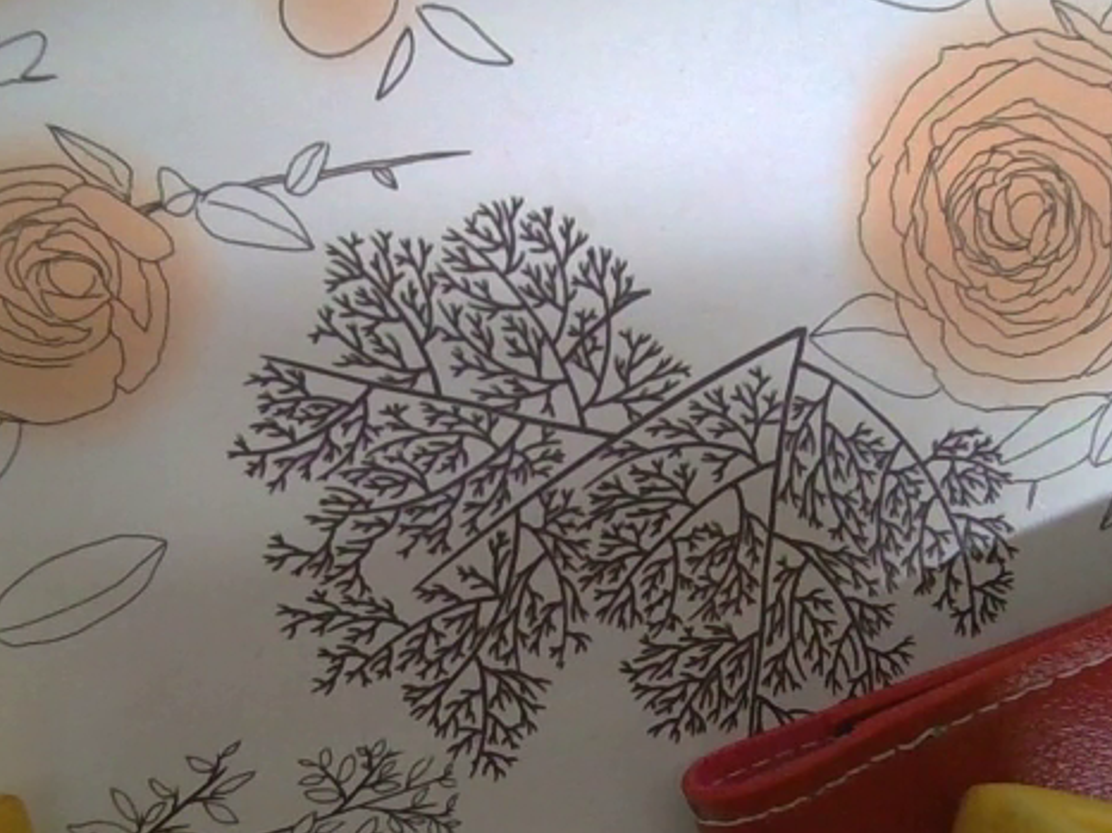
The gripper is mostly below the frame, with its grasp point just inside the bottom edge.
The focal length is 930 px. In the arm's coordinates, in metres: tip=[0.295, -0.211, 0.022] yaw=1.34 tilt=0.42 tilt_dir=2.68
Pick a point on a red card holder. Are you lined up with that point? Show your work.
Red card holder: at (822, 812)
Going straight down, the gripper lands at: (488, 801)
Error right in the image ~ 0.032 m
Error up in the image ~ 0.002 m
Image right, in the arm's axes = (cos(yaw), sin(yaw)) = (cos(1.34), sin(1.34)) = (0.229, 0.973)
Image up, in the arm's axes = (-sin(yaw), cos(yaw)) = (-0.973, 0.229)
Move = error right * image right + error up * image up = 0.032 * (0.229, 0.973) + 0.002 * (-0.973, 0.229) = (0.005, 0.032) m
Goal = tip + move = (0.295, -0.211) + (0.005, 0.032) = (0.300, -0.179) m
Length of the move = sqrt(0.005**2 + 0.032**2) = 0.032 m
Lined up (within 0.02 m)? 0.032 >= 0.02, so no
